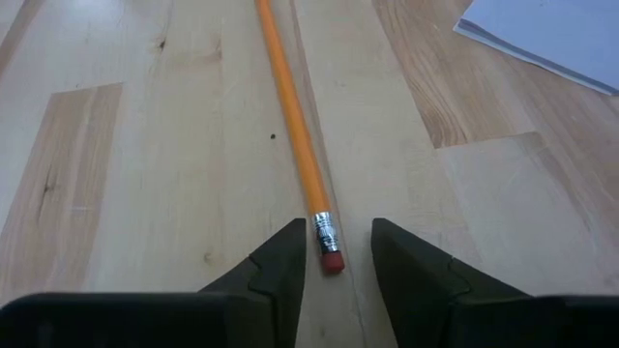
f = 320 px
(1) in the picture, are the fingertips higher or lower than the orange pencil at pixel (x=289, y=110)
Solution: lower
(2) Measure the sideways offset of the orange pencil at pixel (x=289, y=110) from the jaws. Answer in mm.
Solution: left 19 millimeters
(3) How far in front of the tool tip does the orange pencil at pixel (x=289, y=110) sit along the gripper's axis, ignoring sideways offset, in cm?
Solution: 4.3 centimeters
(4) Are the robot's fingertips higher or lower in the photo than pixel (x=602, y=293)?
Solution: higher
